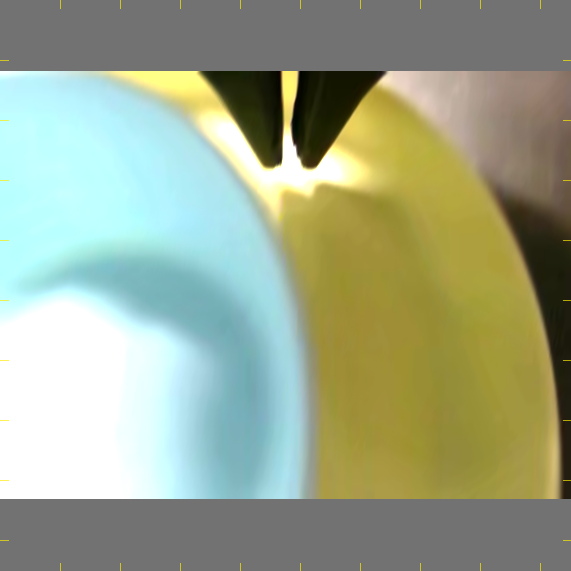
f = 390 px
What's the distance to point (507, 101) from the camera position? 11 centimetres
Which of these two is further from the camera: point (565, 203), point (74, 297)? point (74, 297)
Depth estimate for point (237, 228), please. 12 centimetres
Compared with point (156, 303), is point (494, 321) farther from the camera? no
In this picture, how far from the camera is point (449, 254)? 10 centimetres
